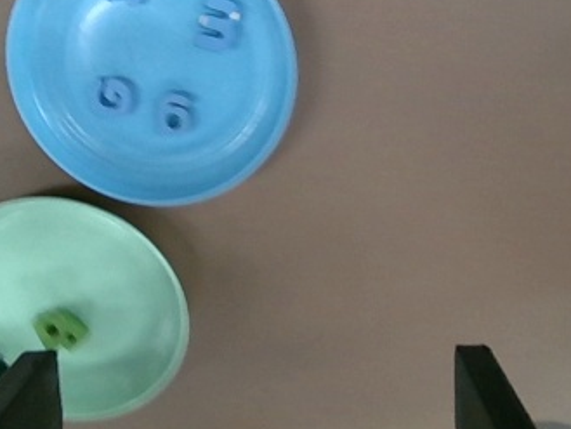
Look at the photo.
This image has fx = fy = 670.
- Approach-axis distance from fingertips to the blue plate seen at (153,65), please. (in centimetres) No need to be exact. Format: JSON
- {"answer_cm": 32}
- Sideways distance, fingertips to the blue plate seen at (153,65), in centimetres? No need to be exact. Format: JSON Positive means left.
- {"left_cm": 9}
